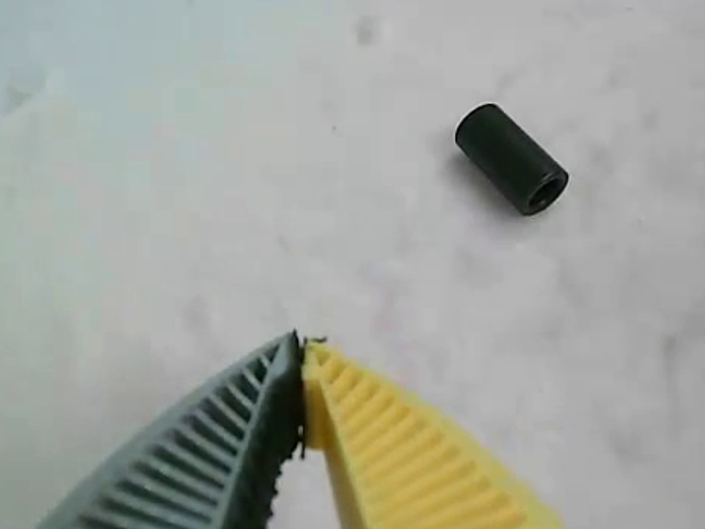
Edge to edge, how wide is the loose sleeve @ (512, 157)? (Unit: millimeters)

17mm

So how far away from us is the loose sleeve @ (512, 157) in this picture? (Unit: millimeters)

203mm

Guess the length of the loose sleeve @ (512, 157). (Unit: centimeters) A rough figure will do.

4cm

